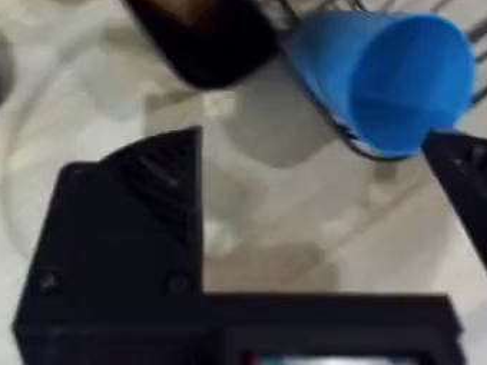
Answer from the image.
**what is distance of the light blue cup @ [383, 63] to the camera
Reply in plain English.**
It's about 345 mm away.

**How much jaw opening does the light blue cup @ [383, 63] require? Reply in plain English.**
My estimate is 92 mm.

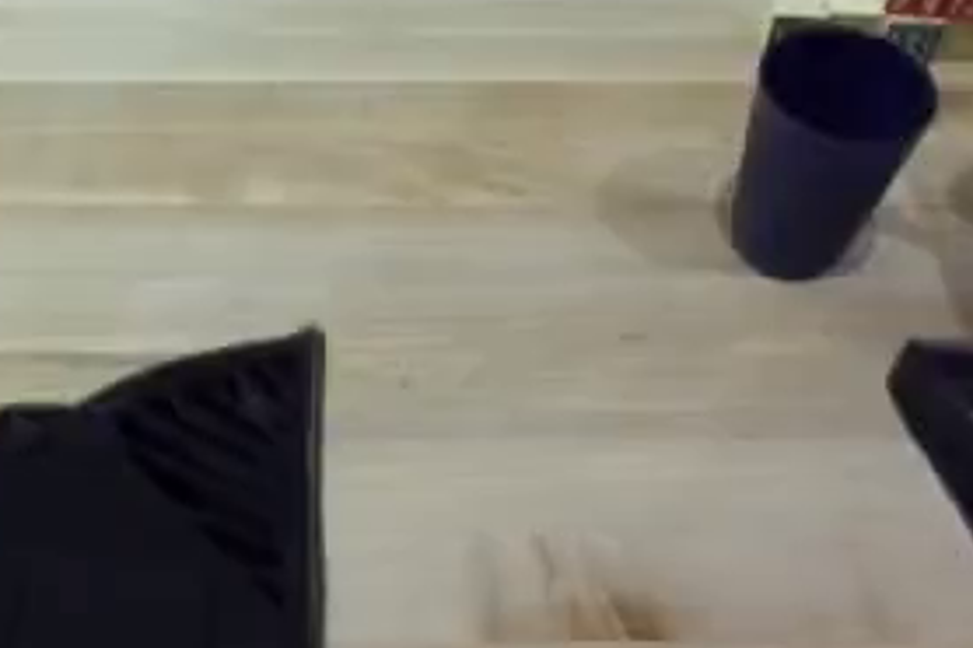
**what is distance of the dark navy cup @ [848, 96] to the camera
Reply in plain English.**
It's about 583 mm away.

**How much jaw opening does the dark navy cup @ [848, 96] require? Reply in plain English.**
My estimate is 66 mm.

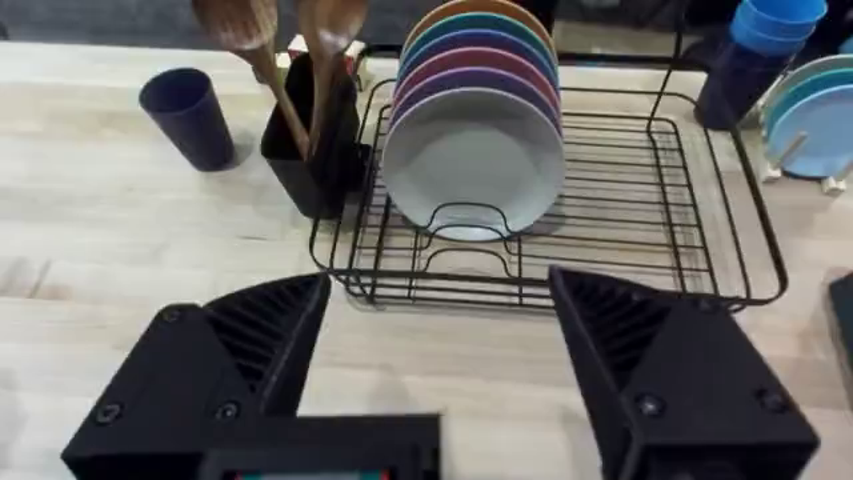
**what is distance of the rack @ [647, 220] to the camera
Reply in plain English.**
It's about 539 mm away.

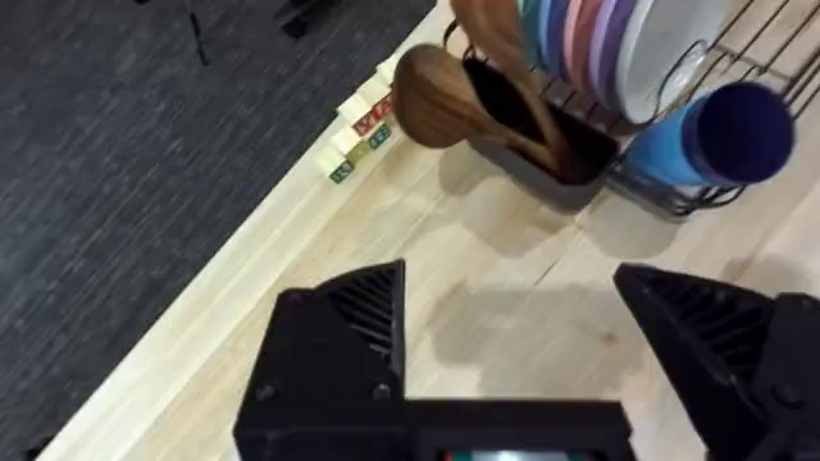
**what is distance of the dark navy cup @ [721, 142] to the camera
Reply in plain English.**
It's about 377 mm away.

